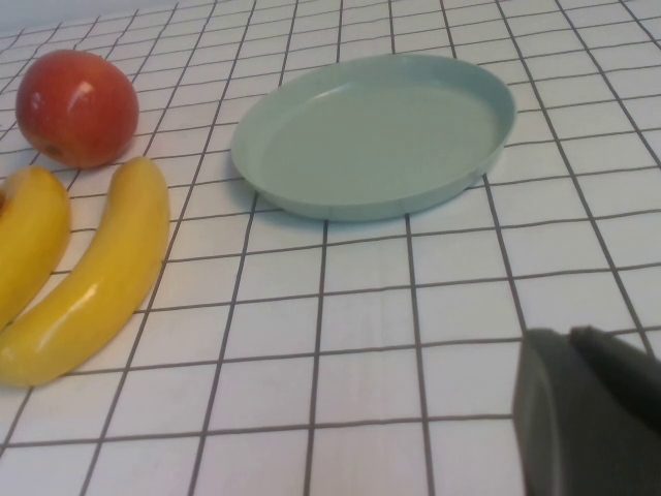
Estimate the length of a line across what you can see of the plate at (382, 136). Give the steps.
Real size ≈ 20.6 cm
Edge pixels: (236, 165), (516, 111)
Size in pixels = √((516 − 236)² + (165 − 111)²) = 285 px
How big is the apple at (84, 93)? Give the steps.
Real size ≈ 9.1 cm
Edge pixels: (52, 158), (102, 57)
Size in pixels = √((102 − 52)² + (158 − 57)²) = 113 px
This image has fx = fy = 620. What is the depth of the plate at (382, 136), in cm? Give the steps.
Distance = focal length × real size ÷ size in pixels = 620 × 20.6 ÷ 285 = 44.8 cm
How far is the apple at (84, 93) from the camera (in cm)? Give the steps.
Distance = focal length × real size ÷ size in pixels = 620 × 9.1 ÷ 113 = 49.9 cm
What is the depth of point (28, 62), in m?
0.79
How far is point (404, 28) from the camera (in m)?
0.65
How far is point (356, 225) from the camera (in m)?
0.41
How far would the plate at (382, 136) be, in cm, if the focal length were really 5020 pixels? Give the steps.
Distance = focal length × real size ÷ size in pixels = 5020 × 20.6 ÷ 285 = 362.8 cm
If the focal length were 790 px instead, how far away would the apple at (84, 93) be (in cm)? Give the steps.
Distance = focal length × real size ÷ size in pixels = 790 × 9.1 ÷ 113 = 63.6 cm
